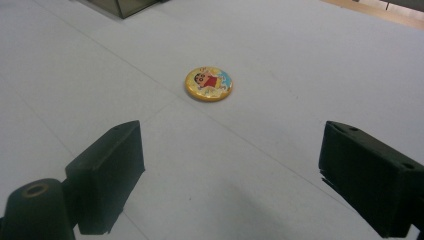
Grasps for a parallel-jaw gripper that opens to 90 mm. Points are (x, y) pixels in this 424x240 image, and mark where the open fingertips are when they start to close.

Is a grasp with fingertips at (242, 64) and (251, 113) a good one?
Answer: No

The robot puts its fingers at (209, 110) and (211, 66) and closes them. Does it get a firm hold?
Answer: Yes

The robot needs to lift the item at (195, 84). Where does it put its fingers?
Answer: [[173, 85], [242, 87]]

